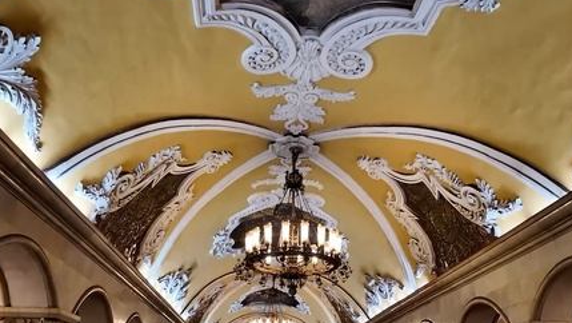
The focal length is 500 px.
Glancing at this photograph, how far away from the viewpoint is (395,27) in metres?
4.79

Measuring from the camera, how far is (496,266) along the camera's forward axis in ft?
21.7

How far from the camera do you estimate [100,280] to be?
690cm

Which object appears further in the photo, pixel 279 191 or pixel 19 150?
pixel 279 191

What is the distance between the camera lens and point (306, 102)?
619cm

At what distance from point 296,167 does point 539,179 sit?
3.78 meters

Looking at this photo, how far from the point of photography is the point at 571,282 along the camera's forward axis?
5429mm

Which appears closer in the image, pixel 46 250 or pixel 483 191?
pixel 46 250

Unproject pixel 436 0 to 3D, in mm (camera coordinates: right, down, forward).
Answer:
(1335, -1423, 4385)

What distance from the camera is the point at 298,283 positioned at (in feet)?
23.0

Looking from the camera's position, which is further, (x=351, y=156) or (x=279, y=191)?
(x=279, y=191)

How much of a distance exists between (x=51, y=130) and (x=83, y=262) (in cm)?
202

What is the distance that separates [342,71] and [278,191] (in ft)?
13.9

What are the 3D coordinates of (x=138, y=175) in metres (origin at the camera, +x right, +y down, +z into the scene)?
(-2.01, 0.19, 6.72)

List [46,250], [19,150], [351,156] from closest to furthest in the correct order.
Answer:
[19,150], [46,250], [351,156]

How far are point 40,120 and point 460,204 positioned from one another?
543 centimetres

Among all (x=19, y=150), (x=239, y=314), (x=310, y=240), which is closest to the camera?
(x=19, y=150)

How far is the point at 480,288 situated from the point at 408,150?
2.25m

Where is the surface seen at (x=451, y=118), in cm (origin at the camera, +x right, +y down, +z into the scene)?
(196, -51, 587)

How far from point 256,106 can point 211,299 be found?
425 inches

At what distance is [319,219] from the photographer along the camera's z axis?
10.2 meters

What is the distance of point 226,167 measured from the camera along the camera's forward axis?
8.08 metres

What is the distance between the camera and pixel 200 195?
8715mm
